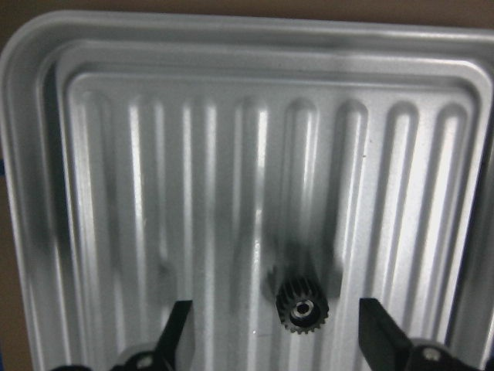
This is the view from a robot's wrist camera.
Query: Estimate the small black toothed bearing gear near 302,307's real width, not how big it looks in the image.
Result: Roughly 2.1 centimetres
